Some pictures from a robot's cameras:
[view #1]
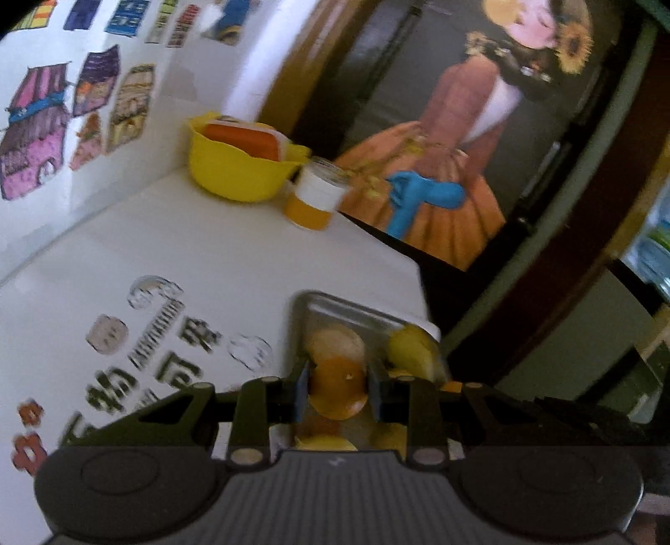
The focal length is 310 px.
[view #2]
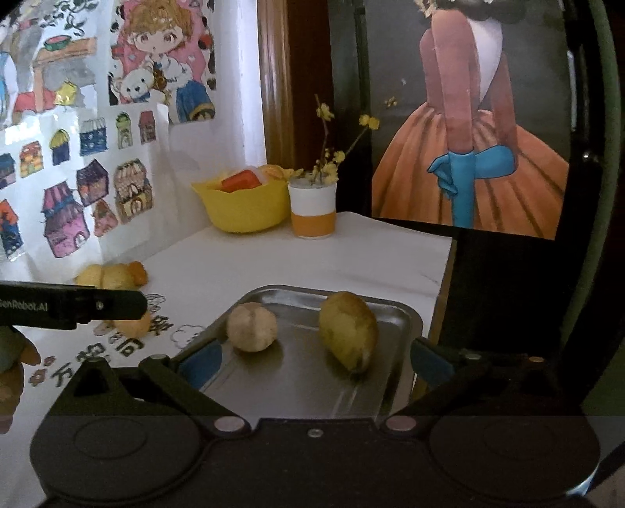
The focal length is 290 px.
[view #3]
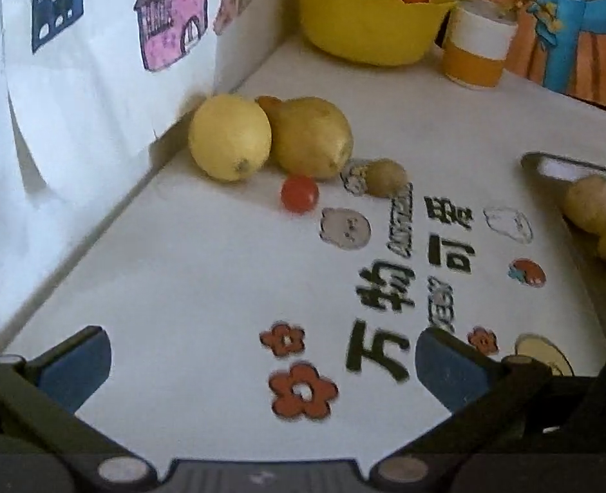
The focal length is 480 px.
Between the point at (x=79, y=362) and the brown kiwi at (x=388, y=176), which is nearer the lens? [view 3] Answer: Pretty sure it's the point at (x=79, y=362).
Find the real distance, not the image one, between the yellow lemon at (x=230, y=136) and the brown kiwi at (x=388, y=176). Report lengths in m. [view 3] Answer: They're about 0.111 meters apart.
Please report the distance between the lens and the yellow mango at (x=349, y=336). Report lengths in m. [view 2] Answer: 0.231 meters.
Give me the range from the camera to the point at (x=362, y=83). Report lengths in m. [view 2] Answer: It's about 0.670 meters away.
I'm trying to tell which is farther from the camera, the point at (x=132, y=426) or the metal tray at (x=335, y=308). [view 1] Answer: The metal tray at (x=335, y=308) is further.
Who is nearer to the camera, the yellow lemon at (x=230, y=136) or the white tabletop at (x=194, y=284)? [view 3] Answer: Looks like the white tabletop.
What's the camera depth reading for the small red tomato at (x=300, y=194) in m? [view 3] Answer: Close to 0.299 meters.
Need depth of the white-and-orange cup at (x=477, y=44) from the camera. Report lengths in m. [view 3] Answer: Looks like 0.510 meters.
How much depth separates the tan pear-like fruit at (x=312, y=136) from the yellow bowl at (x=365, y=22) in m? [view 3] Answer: The yellow bowl at (x=365, y=22) is farther by 0.164 meters.
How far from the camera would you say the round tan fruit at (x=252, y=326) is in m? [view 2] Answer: It's 0.257 meters away.
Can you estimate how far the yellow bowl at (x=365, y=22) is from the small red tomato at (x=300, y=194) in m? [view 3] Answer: Just about 0.278 meters.
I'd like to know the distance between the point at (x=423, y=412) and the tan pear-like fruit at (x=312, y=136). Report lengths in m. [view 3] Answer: 0.186 meters or so.
